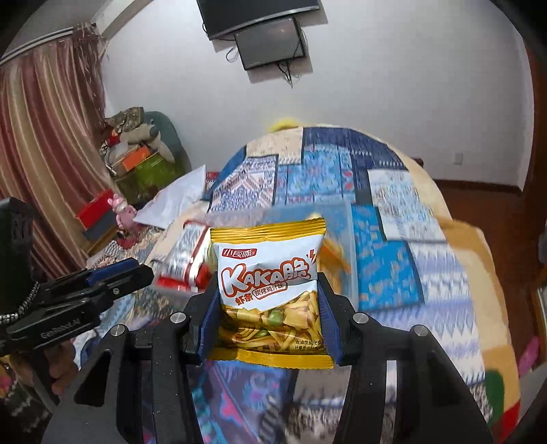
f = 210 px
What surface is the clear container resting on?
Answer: It is resting on a bed with a blue and white patchwork-style cover.
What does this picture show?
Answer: A black gripper holds a yellow and white snack bag above a bed, with a clear bin of other packages behind it.
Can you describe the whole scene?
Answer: A black robotic gripper holds up a snack packet in a bedroom, with a clear container of packages just behind it. The bed has a blue and white patterned cover, and there is a pile of assorted items in the far left corner. Reddish-brown curtains hang on the left against pale walls.
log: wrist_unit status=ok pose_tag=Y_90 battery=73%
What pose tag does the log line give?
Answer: The pose tag is Y_90.
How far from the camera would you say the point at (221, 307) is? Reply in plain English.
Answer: Relative to the camera, the point at (221, 307) sits at a depth of 3.8in.
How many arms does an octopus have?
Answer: An octopus has eight arms.
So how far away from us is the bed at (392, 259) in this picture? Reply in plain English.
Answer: Seen from the camera, the bed at (392, 259) lies at a depth of 9.9in.
